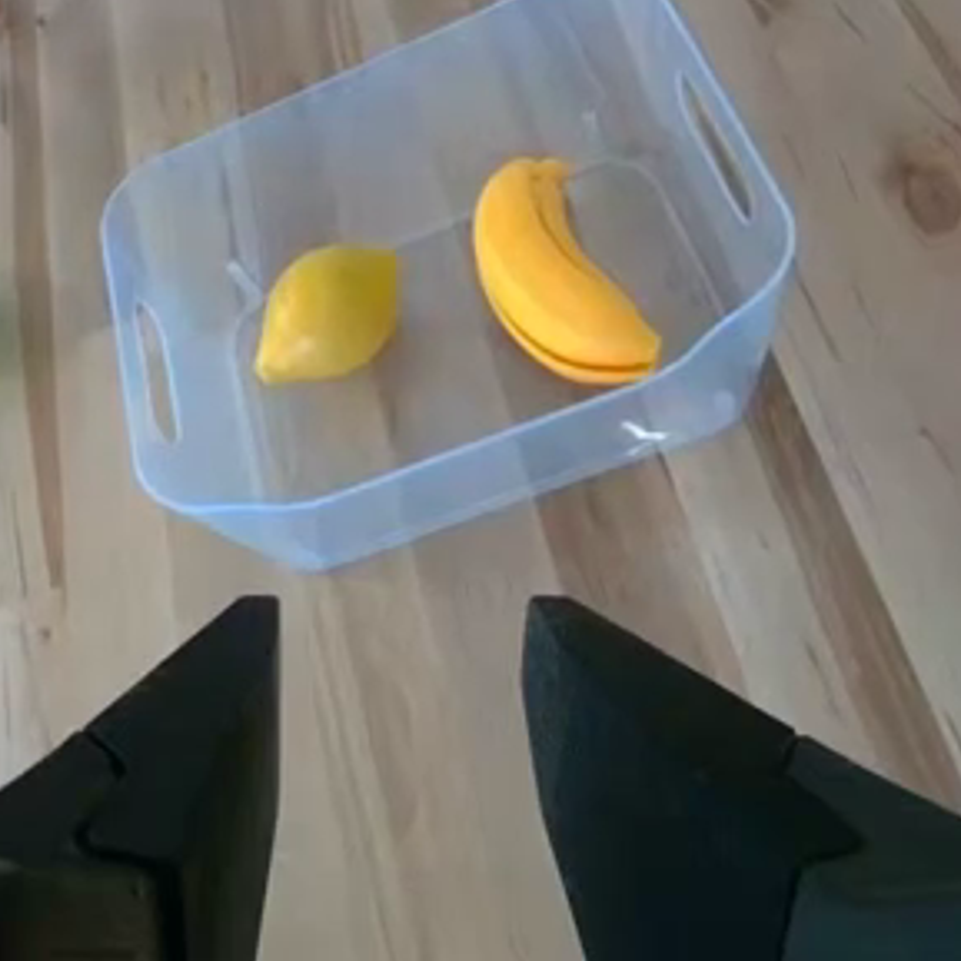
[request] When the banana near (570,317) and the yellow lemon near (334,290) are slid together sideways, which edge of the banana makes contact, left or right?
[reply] Left.
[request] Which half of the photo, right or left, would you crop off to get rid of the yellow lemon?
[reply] Left.
